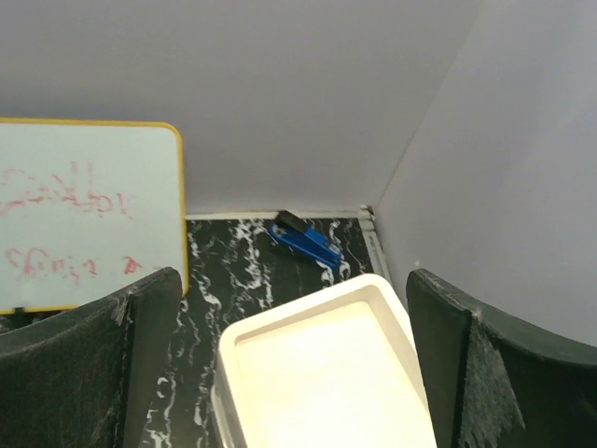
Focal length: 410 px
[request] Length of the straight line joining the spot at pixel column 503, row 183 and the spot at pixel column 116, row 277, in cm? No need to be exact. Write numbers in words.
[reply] Fifty-eight centimetres.
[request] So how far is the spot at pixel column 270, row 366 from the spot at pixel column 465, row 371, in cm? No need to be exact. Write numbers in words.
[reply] Thirty-five centimetres.
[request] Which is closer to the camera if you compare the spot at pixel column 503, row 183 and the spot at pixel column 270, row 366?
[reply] The spot at pixel column 270, row 366.
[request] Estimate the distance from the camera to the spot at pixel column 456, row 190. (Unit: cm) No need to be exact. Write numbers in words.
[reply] Sixty-four centimetres.
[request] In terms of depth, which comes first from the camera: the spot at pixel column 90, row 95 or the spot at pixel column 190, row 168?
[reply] The spot at pixel column 90, row 95.
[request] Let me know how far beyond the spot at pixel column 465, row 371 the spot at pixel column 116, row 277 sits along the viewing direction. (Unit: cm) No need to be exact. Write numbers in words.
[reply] Fifty-four centimetres.
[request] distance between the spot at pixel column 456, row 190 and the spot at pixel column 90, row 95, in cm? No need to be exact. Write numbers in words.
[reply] Fifty-seven centimetres.
